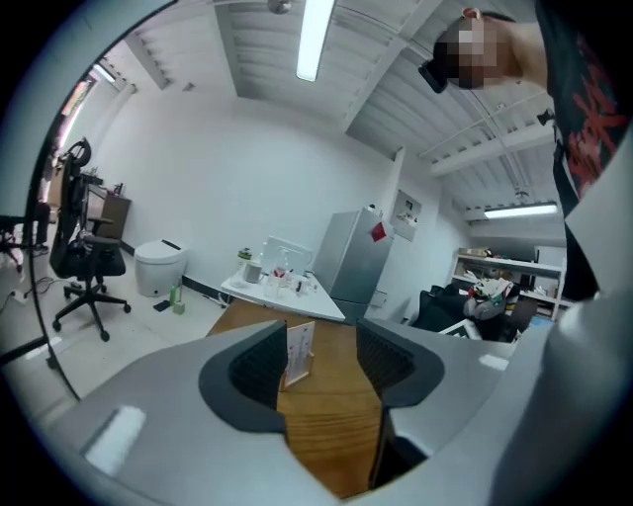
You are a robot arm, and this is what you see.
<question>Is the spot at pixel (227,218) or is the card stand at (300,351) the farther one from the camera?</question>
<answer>the spot at pixel (227,218)</answer>
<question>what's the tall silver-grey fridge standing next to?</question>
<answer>It's next to a white table with small items on it.</answer>
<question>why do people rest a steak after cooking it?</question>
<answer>Resting lets the juices settle back into the meat so fewer run out when you cut it.</answer>
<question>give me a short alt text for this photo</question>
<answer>A fisheye view from a gripper over a wooden surface in a white-walled room, with a person with a pixelated face leaning in at the top right.</answer>
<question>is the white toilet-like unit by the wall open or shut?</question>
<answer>shut</answer>
